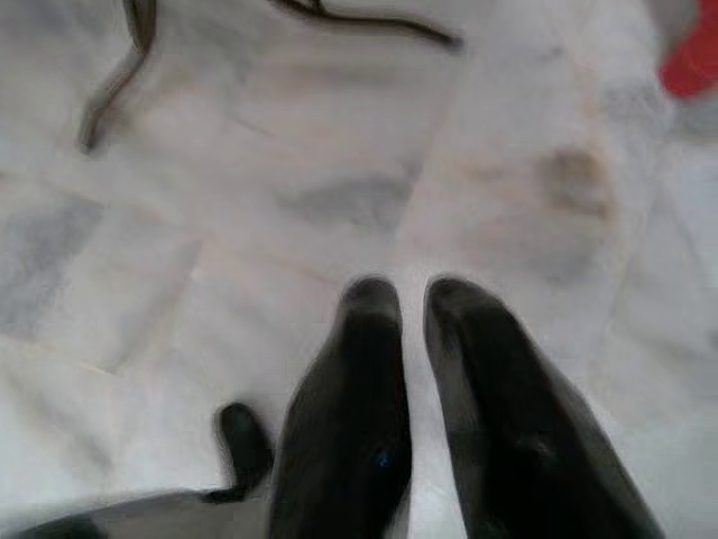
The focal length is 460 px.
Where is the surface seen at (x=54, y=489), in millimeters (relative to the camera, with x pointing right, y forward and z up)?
(-441, 650, -325)

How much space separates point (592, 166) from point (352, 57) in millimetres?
401

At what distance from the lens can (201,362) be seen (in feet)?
2.128

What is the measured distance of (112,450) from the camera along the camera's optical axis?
646 mm

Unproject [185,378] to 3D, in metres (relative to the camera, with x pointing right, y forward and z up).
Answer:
(-0.251, 0.648, -0.166)

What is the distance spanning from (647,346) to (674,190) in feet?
0.706

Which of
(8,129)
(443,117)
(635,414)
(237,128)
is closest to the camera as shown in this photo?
(635,414)

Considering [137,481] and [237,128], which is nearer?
[137,481]

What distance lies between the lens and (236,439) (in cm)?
60.7

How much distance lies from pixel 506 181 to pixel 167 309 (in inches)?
20.58

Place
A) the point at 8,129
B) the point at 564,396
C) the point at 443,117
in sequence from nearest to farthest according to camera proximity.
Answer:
the point at 564,396, the point at 443,117, the point at 8,129

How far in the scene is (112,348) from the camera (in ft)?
2.202

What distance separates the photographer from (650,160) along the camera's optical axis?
0.624m

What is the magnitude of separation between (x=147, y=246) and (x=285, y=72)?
36.1 cm

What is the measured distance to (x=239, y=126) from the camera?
0.738 metres

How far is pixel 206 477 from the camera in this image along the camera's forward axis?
0.619m

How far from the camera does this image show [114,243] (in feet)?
2.314

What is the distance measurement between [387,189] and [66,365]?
0.546 metres

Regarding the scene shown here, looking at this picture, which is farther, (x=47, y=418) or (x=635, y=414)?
(x=47, y=418)

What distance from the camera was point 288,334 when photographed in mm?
638

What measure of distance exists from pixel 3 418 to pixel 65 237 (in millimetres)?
284

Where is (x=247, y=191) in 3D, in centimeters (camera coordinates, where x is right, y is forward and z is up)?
(-17.3, 69.0, 10.9)
